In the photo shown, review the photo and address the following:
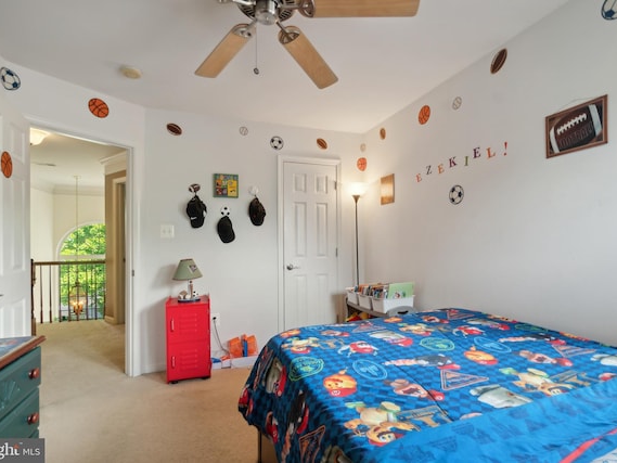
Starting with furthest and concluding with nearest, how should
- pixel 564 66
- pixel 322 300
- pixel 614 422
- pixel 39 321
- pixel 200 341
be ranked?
pixel 39 321, pixel 322 300, pixel 200 341, pixel 564 66, pixel 614 422

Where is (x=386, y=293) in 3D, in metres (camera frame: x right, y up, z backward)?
(0.65, -0.51, -2.57)

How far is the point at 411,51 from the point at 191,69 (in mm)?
1532

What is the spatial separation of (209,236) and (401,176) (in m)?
1.95

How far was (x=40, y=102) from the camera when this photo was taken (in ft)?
7.57

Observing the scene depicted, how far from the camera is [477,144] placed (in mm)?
2137

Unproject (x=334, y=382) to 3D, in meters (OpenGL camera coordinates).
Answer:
(0.09, -0.52, -1.07)

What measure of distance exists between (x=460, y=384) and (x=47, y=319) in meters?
6.39

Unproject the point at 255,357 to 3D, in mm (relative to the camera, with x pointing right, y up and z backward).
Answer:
(-513, -1225, -3070)

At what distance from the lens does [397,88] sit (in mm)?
2542

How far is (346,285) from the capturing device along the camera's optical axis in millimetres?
3554

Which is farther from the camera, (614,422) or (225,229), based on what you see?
(225,229)

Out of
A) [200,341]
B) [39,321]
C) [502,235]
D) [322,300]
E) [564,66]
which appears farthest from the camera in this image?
[39,321]

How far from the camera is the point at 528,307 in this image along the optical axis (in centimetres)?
181

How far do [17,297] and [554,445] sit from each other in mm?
2621

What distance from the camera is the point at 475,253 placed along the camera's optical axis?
216 centimetres

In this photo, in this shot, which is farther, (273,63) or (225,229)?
(225,229)

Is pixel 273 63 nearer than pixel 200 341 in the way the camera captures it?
Yes

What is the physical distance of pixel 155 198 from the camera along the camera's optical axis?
2966 mm

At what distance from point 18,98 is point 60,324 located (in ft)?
12.7

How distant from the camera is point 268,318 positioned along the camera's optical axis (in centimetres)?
328

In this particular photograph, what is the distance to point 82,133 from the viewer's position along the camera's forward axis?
8.34ft

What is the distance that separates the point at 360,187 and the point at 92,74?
2476 mm
